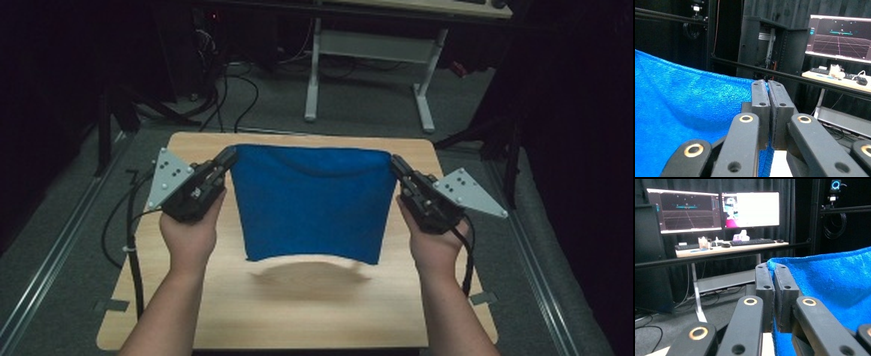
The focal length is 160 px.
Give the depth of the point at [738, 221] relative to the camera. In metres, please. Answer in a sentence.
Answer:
Along the camera's viewing axis, the point at [738, 221] is 1.7 m out.
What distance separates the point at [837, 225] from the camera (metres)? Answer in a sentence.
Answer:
The point at [837, 225] appears at a camera distance of 1.4 m.
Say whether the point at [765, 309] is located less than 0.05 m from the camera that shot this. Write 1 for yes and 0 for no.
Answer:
0
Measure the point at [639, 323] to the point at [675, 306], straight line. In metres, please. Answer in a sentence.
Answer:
distance from the point at [639, 323] to the point at [675, 306] is roughly 0.4 m
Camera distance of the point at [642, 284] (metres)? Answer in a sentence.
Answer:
Seen from the camera, the point at [642, 284] lies at a depth of 1.5 m.
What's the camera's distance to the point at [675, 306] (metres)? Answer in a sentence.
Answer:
The depth of the point at [675, 306] is 1.8 m.
